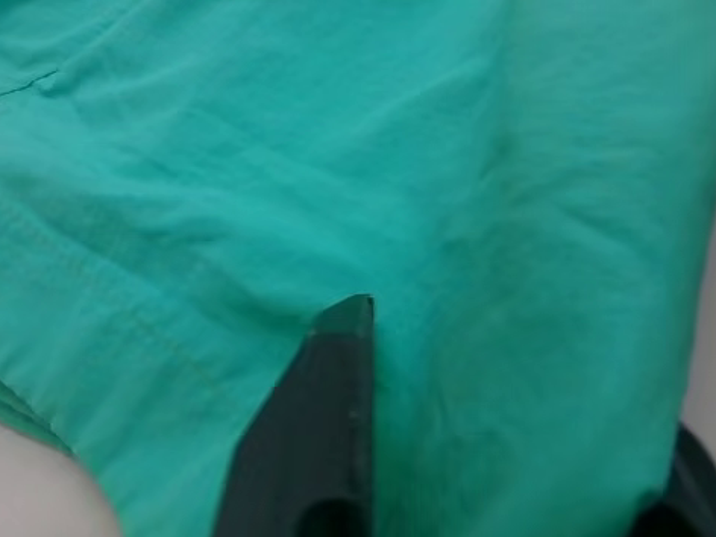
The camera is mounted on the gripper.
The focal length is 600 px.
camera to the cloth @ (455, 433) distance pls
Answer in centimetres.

Approximately 6.9 centimeters.

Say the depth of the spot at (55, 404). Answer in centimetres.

Approximately 10.6 centimeters.

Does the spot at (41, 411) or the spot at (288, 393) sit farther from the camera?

The spot at (41, 411).

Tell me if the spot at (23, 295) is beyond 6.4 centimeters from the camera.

Yes.

